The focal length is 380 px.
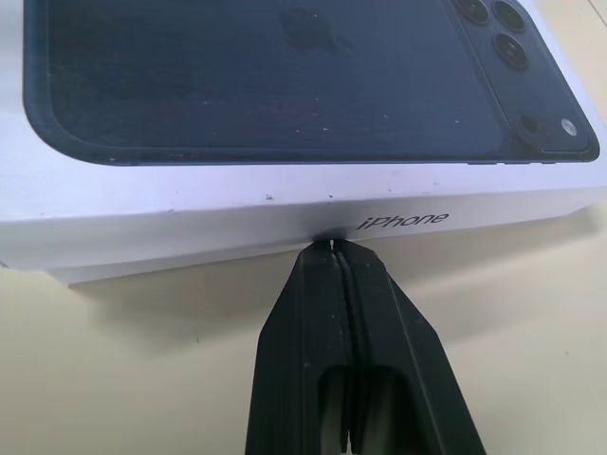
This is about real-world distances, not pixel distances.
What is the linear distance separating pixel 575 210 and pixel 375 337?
0.14 metres

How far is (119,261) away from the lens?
0.262ft

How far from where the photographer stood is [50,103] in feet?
0.22

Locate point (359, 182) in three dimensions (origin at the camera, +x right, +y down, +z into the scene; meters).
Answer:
(0.013, -0.010, 0.081)

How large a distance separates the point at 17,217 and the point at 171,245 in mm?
27

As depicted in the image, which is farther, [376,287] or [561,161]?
[561,161]

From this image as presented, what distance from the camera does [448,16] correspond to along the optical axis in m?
0.12

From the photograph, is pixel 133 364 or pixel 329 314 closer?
pixel 329 314

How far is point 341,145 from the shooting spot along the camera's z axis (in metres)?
0.08

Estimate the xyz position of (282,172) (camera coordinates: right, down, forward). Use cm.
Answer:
(-0.3, -1.1, 7.6)

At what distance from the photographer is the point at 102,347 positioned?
95mm

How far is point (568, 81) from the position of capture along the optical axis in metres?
0.14

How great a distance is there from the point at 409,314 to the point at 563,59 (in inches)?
5.25

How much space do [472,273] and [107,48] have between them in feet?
0.42

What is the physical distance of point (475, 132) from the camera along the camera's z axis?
0.10 metres

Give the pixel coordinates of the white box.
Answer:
[113,267]

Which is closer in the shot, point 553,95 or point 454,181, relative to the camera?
point 454,181

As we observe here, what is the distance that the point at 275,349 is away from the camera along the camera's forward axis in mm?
62
